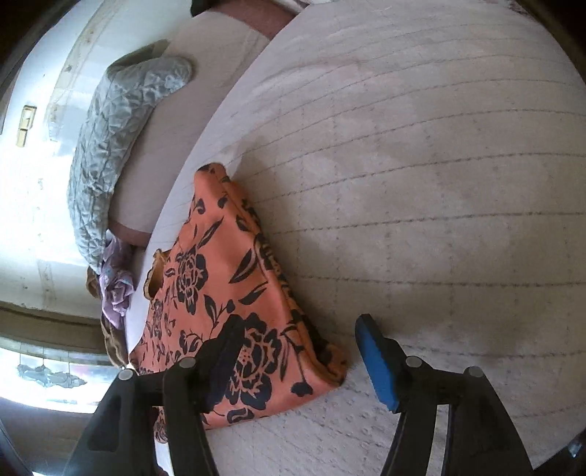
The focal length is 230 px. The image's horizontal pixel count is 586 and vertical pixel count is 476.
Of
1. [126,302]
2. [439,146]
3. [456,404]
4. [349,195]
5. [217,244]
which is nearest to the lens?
[456,404]

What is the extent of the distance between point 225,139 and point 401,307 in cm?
33.1

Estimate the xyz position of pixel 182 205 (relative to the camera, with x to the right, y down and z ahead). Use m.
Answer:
(-0.209, -0.091, 0.377)

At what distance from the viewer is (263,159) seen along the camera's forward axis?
0.741 ft

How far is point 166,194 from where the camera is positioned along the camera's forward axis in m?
0.514

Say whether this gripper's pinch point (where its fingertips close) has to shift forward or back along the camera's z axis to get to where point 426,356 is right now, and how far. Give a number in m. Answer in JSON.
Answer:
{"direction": "back", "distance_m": 0.032}

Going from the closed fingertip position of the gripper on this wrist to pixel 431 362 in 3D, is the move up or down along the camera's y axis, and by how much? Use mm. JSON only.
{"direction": "down", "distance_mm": 21}

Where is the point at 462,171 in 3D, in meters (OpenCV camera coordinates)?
(0.097, -0.048, 0.098)

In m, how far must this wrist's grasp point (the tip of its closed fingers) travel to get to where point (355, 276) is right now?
0.043

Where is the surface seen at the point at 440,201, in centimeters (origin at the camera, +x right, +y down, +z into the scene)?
(8.2, -3.0, 10.7)

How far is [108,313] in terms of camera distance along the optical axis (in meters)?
0.578

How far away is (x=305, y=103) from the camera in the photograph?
0.200 m

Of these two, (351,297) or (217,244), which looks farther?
(217,244)

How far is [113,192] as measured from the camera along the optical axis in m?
0.435

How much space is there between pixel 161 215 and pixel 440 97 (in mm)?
595

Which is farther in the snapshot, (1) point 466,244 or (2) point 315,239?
(2) point 315,239

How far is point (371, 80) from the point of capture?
0.149 m

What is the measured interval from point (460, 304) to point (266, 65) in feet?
1.387

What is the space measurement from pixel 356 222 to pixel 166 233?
1.364 ft

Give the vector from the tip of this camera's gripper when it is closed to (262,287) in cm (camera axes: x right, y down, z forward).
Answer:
(-2.4, -1.4, 2.2)

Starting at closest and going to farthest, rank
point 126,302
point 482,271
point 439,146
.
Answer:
point 482,271, point 439,146, point 126,302

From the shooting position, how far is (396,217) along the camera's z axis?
0.125m

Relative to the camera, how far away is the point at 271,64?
275 mm

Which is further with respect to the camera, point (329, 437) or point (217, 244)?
point (217, 244)

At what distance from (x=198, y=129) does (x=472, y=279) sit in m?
0.556

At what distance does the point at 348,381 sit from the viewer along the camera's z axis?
0.409 ft

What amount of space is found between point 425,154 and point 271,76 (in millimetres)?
279
